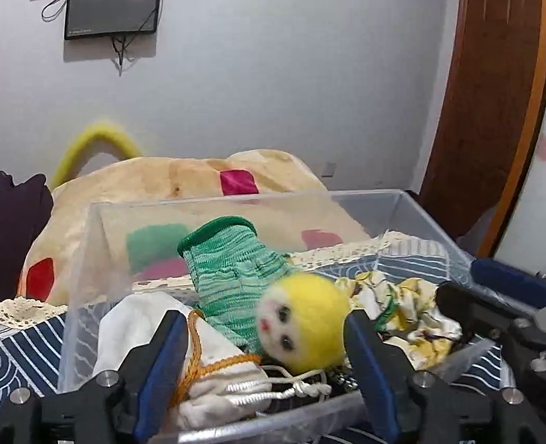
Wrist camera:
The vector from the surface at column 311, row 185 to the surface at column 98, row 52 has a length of 1.058 m.
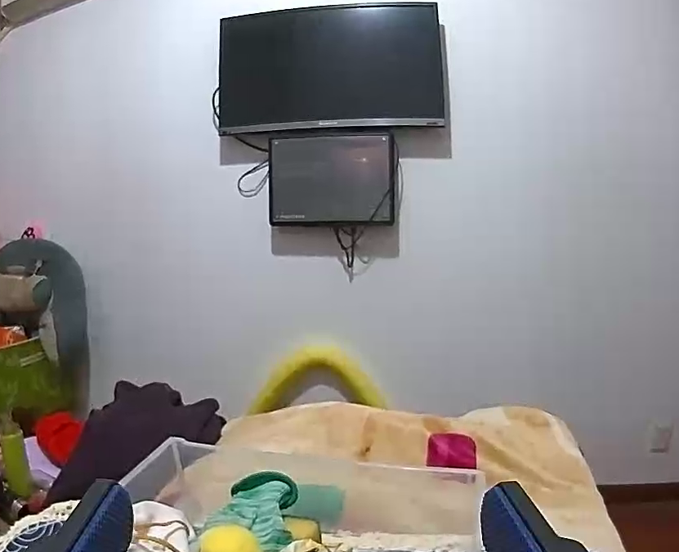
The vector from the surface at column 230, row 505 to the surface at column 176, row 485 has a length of 0.077 m.
